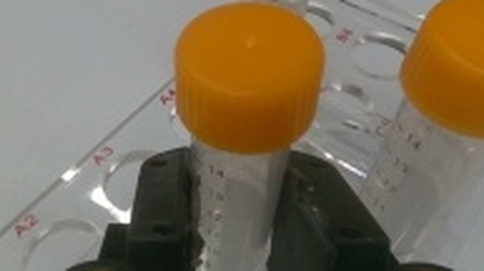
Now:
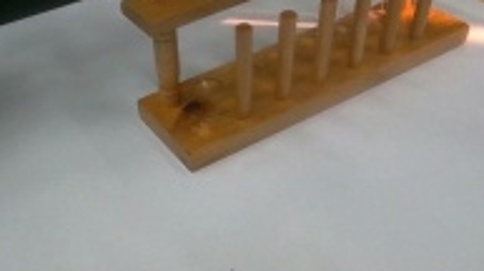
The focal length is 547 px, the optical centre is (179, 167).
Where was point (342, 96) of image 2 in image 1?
out of view
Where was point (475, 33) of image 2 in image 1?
out of view
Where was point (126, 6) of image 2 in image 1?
out of view
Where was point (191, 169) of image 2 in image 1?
out of view
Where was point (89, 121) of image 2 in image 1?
out of view
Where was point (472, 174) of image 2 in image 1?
out of view
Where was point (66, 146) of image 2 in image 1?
out of view
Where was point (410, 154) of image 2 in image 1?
out of view
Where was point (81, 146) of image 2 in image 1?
out of view
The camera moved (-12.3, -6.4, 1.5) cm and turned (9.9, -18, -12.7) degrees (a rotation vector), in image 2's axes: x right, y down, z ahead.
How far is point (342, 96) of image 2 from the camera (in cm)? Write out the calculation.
In image 1: out of view, so can't triangulate
Depth by eye ≈ 35.5 cm
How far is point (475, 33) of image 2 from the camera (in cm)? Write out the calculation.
In image 1: out of view, so can't triangulate
Depth by eye ≈ 40.7 cm
